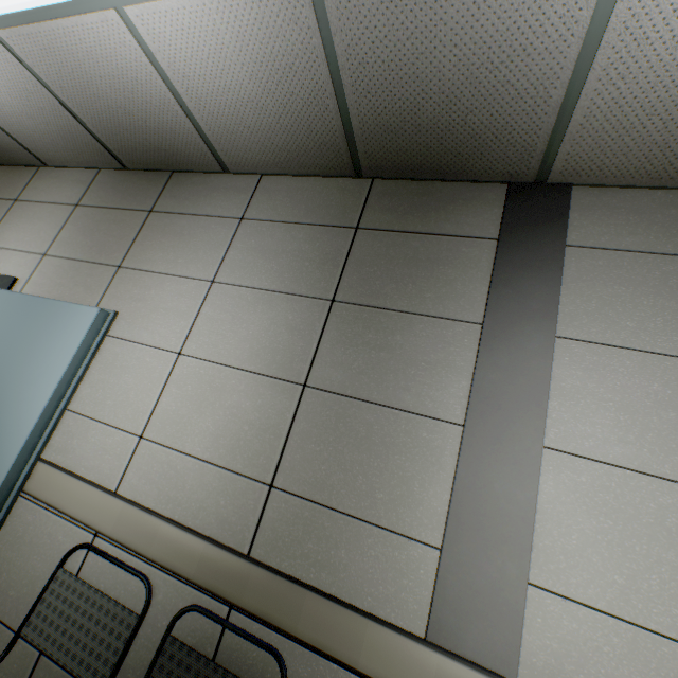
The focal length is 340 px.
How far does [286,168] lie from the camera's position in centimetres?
223

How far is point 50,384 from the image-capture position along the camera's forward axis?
1.83 metres

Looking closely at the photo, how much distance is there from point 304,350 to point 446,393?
0.74 meters

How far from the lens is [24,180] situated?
10.3 feet

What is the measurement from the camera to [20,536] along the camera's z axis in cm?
178

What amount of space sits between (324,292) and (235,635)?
158 centimetres

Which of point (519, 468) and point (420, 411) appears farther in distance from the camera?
point (420, 411)

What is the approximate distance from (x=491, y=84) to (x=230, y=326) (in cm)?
170

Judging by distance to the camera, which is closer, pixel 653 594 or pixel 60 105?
pixel 653 594

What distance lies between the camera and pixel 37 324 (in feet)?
6.83

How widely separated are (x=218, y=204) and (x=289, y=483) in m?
1.90

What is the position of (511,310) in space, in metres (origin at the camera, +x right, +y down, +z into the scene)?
(0.79, -0.13, 1.56)

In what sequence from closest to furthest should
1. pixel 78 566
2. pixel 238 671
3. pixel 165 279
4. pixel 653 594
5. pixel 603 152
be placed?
pixel 653 594, pixel 238 671, pixel 603 152, pixel 78 566, pixel 165 279

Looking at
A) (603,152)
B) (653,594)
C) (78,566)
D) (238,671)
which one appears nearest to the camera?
(653,594)

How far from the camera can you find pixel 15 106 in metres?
2.45

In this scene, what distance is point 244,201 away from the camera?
2.32 m

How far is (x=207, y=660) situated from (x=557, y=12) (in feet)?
8.73

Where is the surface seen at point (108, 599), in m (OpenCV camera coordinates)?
(-1.00, 1.13, 1.47)

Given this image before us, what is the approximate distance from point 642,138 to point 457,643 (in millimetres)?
2123

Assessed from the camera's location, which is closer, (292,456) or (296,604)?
(296,604)

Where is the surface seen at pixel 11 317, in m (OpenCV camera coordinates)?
(-2.14, -0.14, 2.21)

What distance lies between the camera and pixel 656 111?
1.34 meters

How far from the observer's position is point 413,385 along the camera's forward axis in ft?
5.17
